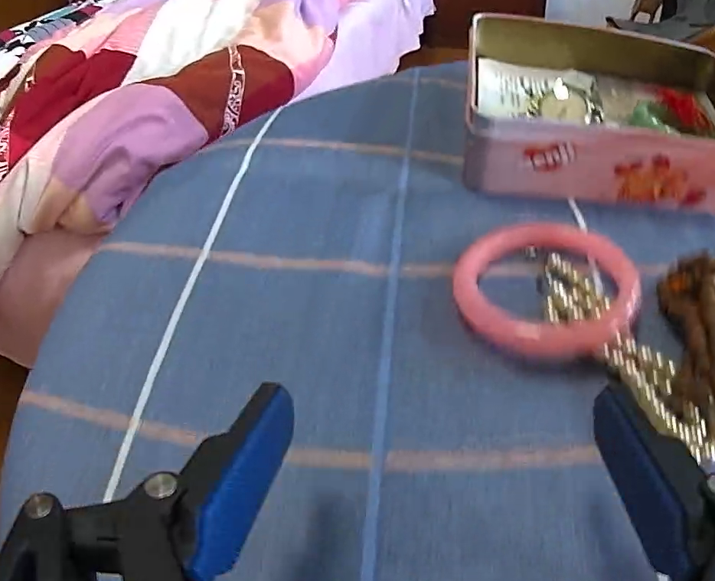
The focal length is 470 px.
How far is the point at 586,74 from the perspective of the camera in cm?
30.6

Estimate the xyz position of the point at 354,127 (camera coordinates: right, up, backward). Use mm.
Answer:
(-4, 100, -279)

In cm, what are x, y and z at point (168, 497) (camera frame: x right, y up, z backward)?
(-3.5, -3.6, -7.3)

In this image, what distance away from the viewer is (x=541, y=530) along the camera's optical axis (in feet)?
0.408

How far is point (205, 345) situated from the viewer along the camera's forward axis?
0.183 meters

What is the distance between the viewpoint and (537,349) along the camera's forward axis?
6.26 inches

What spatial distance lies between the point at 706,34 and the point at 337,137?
1.015 metres

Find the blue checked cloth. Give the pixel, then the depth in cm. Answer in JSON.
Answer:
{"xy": [377, 174], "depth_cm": 25.0}

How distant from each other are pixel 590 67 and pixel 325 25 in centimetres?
61.8

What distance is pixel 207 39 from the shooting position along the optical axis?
2.213 ft

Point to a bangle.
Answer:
(477, 308)

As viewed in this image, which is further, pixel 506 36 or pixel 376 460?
pixel 506 36

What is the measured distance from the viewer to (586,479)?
13.3 cm

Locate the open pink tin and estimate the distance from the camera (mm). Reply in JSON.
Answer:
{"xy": [622, 178], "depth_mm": 211}

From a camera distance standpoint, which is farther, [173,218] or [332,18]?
[332,18]

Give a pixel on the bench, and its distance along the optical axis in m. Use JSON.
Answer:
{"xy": [316, 511], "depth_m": 0.138}

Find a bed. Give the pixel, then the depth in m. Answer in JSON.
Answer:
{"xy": [109, 106], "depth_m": 0.473}

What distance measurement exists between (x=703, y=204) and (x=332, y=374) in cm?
22.1

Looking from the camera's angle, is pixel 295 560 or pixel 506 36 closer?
pixel 295 560

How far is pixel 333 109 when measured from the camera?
0.293 meters

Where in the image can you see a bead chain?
[645,366]

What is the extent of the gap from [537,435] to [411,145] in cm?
18.3

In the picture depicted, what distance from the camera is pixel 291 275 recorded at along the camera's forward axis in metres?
0.207
